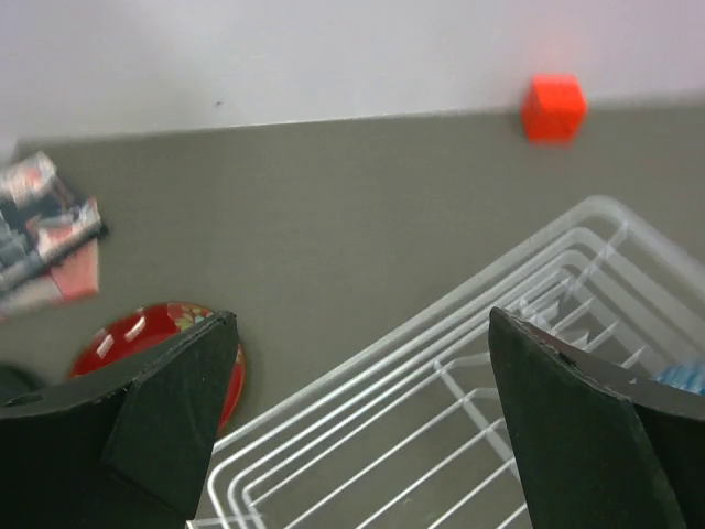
For the spot at pixel x=635, y=322 versus the spot at pixel x=552, y=118, the deeper object is the spot at pixel x=552, y=118.
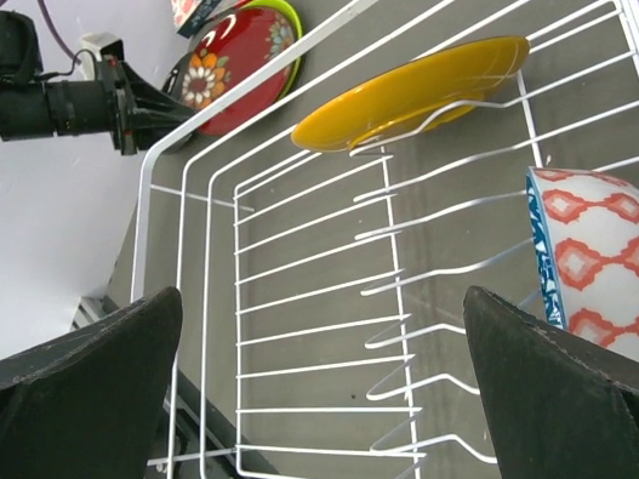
For the spot at pixel x=148, y=318 versus the spot at pixel x=382, y=113, the deeper object is the spot at pixel x=382, y=113.
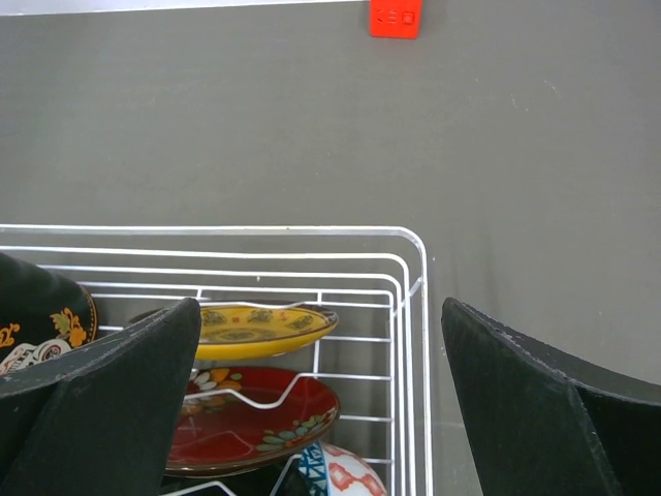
For the spot at pixel x=65, y=110 versus the spot at pixel x=178, y=322, the deeper object is the spot at pixel x=65, y=110.
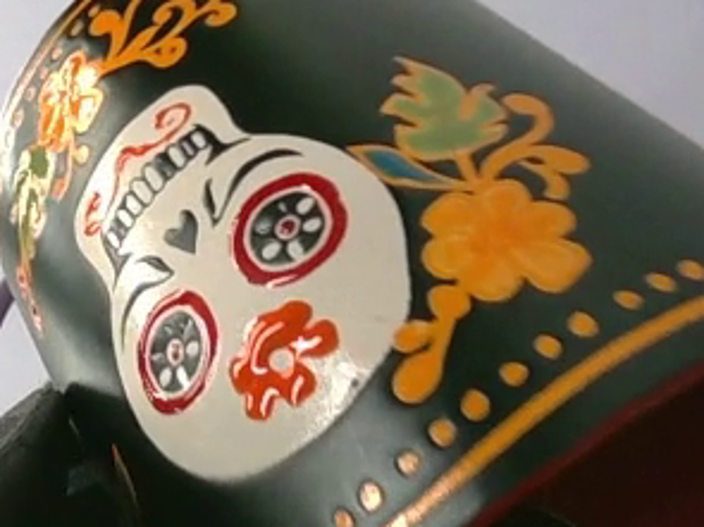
For the spot at pixel x=201, y=397 versus the spot at pixel x=151, y=87, the deeper object is the spot at pixel x=151, y=87.
